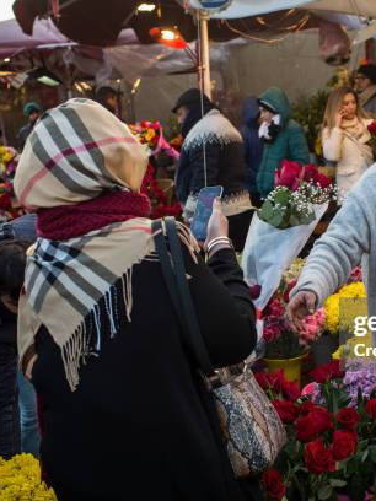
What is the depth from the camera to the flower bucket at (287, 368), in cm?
423.8
